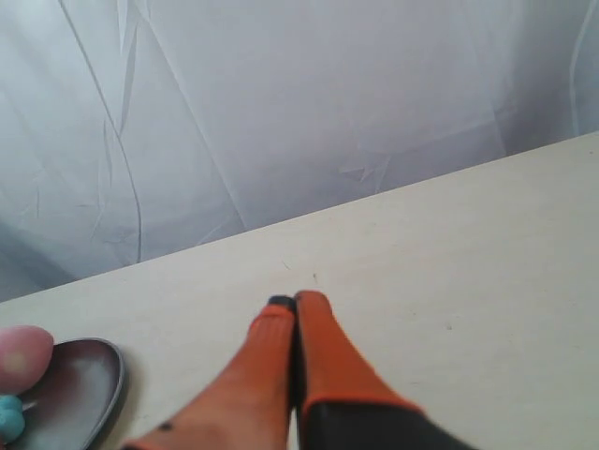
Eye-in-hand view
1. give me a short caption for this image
robot gripper over a mostly bare wooden table
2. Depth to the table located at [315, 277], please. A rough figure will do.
The table located at [315, 277] sits about 0.54 m away.
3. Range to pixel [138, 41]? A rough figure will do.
About 0.74 m from the camera.
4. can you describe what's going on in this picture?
a gripper with orange and black fingers is over a light wooden tabletop that's mostly empty. at the left edge there's a dark round plate with a pink object and a teal object on or near it. a wrinkled whitish sheet hangs behind the table.
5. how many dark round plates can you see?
just one
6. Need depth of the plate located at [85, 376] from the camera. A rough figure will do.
Estimated at 0.52 m.
